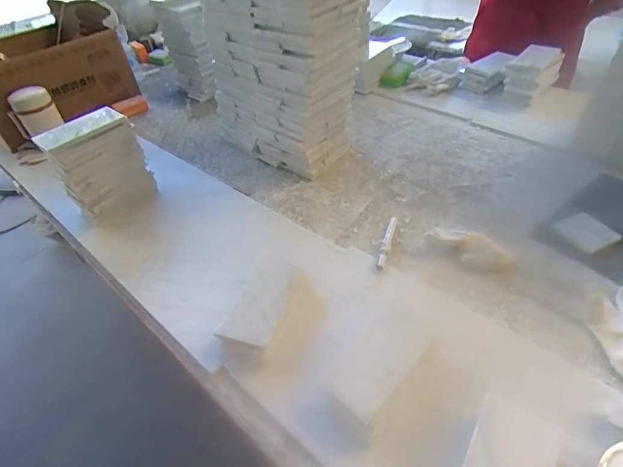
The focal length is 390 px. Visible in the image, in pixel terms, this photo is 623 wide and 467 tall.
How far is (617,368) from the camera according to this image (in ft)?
1.648

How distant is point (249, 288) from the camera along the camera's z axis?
601 millimetres

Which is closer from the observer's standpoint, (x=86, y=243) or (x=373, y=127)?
(x=86, y=243)

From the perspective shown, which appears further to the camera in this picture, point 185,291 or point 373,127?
point 373,127

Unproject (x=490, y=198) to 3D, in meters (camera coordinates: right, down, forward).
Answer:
(0.364, -0.070, 0.789)

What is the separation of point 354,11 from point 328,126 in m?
0.227

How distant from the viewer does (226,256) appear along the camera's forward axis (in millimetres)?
727

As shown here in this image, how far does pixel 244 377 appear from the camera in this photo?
0.544 meters

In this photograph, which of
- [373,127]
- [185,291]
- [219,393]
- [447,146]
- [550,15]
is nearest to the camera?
[219,393]

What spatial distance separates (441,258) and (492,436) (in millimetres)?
331

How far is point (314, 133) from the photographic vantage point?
0.833 meters

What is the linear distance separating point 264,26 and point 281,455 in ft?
2.397

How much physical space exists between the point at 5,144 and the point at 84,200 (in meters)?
0.515

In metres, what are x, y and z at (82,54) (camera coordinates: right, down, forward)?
(-0.598, -0.467, 1.010)

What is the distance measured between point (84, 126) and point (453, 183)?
748 millimetres

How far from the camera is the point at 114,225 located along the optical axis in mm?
823

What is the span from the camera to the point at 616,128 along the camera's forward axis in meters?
0.763

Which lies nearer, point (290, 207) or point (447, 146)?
point (290, 207)

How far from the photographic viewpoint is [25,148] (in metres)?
1.020

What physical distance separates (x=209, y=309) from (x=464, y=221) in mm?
499

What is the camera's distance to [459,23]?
1672 mm

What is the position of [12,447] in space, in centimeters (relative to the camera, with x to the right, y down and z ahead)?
(-102.6, 73.3, 132.8)

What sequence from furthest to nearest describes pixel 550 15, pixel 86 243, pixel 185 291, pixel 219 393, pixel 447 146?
pixel 550 15 > pixel 447 146 > pixel 86 243 > pixel 185 291 > pixel 219 393
